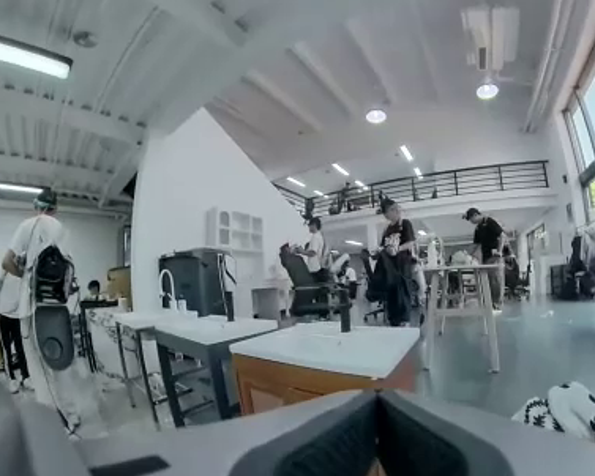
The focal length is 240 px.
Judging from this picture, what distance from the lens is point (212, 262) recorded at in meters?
2.618

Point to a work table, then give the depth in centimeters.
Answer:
(463,267), 125.4 centimeters

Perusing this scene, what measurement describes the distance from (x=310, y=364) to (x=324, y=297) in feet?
5.183

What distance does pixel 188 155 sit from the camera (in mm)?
3869

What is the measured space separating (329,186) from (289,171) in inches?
57.15

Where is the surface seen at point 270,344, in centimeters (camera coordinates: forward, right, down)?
(85.4, -11.4, 38.7)

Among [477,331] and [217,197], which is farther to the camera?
[217,197]

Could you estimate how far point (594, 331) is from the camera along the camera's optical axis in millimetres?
1047

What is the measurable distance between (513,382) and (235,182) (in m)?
4.941

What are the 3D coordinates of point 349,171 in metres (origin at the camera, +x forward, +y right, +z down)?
(7.724, 1.620, -2.240)

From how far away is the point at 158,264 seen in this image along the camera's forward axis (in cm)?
265.3

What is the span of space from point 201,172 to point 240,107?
423.7 cm

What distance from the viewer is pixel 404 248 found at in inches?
104.61

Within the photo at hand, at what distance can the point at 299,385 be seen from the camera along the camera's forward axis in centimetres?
64.5

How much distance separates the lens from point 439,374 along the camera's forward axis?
1.231m

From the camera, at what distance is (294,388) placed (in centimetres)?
65.5

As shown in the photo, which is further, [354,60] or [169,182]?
[354,60]

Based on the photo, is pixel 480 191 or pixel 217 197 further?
pixel 480 191
